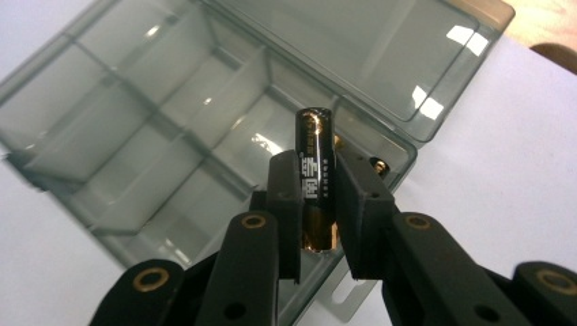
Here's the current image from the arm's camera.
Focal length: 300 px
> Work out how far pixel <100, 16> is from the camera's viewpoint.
17.6 cm
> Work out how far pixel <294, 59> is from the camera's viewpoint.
16.0 cm
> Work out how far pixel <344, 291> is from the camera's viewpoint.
16.5 cm
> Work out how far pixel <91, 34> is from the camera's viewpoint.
17.9 cm
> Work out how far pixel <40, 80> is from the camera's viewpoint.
16.8 cm
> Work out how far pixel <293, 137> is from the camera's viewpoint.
18.7 cm
